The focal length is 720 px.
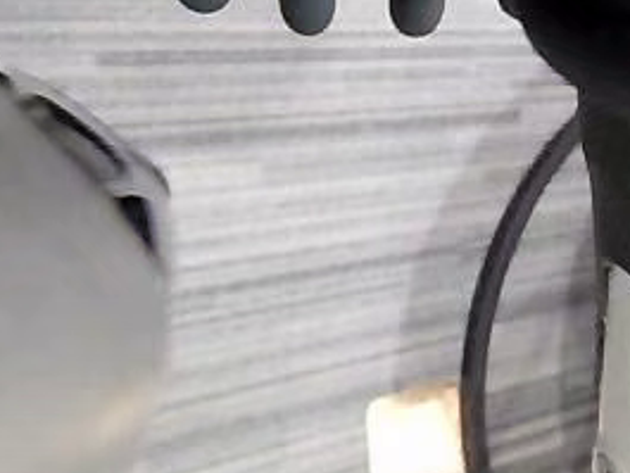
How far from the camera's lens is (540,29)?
0.205 ft

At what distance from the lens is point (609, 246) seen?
0.070 m

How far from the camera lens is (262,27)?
1.746 feet

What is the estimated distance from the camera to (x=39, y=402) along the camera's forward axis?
16.2cm

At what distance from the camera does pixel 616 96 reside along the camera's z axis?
0.055 metres

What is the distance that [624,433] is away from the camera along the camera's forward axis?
79 millimetres
